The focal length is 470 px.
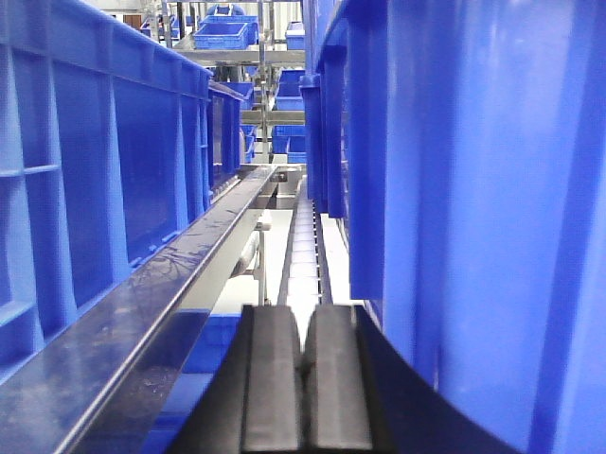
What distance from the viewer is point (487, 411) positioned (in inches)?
5.48

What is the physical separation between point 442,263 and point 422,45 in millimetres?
62

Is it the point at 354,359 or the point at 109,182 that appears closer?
the point at 354,359

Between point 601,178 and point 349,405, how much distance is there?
77 mm

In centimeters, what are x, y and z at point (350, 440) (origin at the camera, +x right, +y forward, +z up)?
(0.7, 7.0, -3.4)

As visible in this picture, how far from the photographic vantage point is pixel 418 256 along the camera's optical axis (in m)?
0.16

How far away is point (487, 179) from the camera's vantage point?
11.6 cm

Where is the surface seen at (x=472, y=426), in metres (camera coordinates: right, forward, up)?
(0.025, 0.068, -0.031)

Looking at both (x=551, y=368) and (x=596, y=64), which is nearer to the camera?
(x=596, y=64)

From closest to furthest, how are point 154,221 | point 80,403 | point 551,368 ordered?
point 551,368 → point 80,403 → point 154,221

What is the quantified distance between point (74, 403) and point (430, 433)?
15.9cm

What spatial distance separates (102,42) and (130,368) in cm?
18.4

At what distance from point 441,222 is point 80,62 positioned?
213mm

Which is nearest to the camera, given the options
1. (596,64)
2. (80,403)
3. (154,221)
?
(596,64)

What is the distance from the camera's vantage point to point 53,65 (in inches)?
8.89

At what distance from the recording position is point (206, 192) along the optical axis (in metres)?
0.56

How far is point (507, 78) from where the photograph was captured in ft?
0.35

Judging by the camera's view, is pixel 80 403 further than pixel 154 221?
No

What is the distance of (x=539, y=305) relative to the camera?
12.6 centimetres

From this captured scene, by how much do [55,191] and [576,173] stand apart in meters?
0.21

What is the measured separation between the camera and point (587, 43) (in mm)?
100

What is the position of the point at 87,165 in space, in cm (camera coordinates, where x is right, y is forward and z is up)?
(-11.9, 26.1, 2.5)

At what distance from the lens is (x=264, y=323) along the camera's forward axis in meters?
0.10
